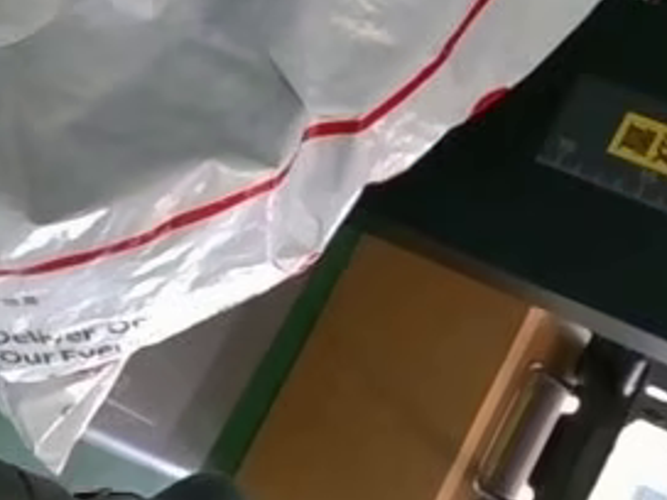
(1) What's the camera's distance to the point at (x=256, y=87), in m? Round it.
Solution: 0.28 m
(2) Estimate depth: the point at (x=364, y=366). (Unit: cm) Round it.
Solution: 64 cm
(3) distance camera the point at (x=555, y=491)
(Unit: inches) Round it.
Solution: 26 in
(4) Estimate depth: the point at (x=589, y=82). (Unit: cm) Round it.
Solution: 49 cm
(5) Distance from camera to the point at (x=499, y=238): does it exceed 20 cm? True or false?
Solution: true
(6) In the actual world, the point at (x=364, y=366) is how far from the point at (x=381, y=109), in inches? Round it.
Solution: 14 in
